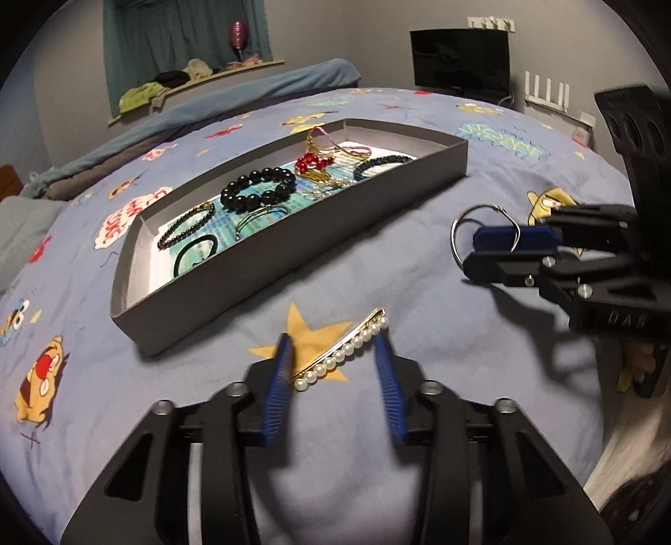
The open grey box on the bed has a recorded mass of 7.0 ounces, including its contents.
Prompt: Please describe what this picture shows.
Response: A gripper is positioned around a pearl-studded clip on a bed with a cartoon-print cover, beside an open box of beaded jewellery, while a second gripper at the right is near a metal ring.

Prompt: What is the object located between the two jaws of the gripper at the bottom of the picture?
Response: A pearl-studded hair clip

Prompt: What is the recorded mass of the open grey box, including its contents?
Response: 7.0 ounces

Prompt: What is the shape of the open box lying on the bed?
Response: The box is rectangular.

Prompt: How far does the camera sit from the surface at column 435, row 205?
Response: Approximately 174 mm.

